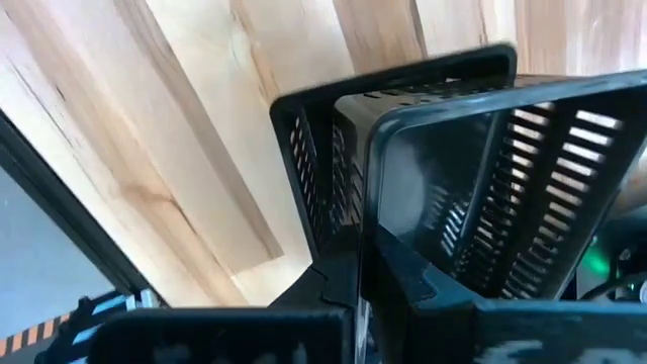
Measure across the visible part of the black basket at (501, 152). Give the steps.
Physical span ≈ 16.2 cm
Edge pixels: (276, 130), (616, 194)
Apparent span = √((616 - 276)² + (194 - 130)²) = 346 px
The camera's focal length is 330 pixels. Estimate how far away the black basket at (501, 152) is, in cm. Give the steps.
Distance = focal length × physical span / apparent span = 330 × 16.2 / 346 = 15.5 cm
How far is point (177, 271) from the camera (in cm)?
23.0
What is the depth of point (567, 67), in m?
0.210
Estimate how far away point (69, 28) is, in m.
0.159
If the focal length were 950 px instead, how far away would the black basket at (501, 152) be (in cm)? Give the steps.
Distance = focal length × physical span / apparent span = 950 × 16.2 / 346 = 44.5 cm
